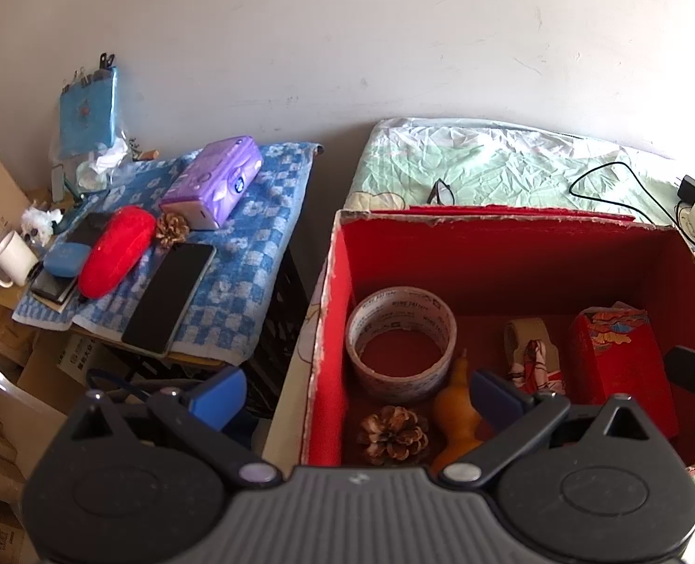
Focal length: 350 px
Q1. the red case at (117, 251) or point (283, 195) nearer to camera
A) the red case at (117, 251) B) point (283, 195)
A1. A) the red case at (117, 251)

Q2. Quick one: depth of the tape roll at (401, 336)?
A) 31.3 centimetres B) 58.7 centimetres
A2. A) 31.3 centimetres

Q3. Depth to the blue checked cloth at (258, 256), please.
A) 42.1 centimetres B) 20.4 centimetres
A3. A) 42.1 centimetres

